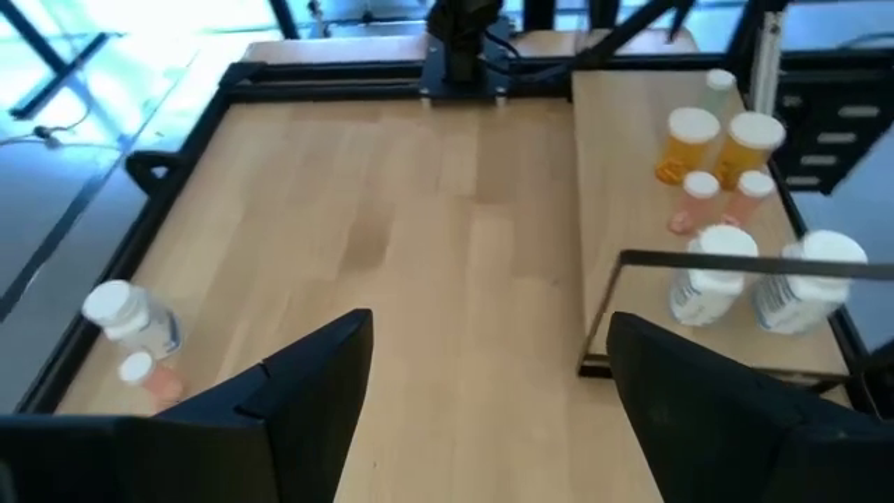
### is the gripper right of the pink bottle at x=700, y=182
No.

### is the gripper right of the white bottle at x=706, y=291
No.

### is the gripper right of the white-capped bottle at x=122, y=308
Yes.

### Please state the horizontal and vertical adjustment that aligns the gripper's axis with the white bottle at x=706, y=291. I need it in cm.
Right by 18.1 centimeters and down by 8.5 centimeters.

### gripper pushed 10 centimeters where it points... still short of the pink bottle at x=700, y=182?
Yes.

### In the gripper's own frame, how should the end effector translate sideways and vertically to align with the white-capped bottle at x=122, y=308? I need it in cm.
Left by 29.8 centimeters and down by 12.1 centimeters.

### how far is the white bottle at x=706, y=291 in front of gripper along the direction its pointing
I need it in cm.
21.2 centimeters.

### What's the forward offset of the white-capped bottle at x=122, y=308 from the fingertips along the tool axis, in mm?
254 millimeters.

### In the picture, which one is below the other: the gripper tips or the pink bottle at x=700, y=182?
The gripper tips.

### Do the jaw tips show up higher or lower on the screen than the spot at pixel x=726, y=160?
Lower.

